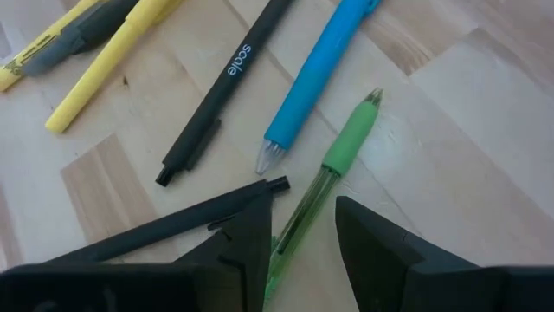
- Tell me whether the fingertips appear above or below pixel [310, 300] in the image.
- Above
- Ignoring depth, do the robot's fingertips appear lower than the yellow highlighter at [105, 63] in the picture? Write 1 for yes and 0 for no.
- 1
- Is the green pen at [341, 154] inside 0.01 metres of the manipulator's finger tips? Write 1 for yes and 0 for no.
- 0
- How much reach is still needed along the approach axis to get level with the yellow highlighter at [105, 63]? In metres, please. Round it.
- 0.07 metres
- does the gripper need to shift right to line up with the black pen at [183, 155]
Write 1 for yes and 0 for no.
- 0
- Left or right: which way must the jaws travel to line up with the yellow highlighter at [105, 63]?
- Left
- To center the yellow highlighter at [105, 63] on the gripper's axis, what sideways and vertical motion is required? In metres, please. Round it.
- Left 0.11 metres, up 0.05 metres
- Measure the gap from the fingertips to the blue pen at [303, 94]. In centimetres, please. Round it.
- 5 centimetres
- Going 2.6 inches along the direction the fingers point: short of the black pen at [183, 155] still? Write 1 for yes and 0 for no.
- 0
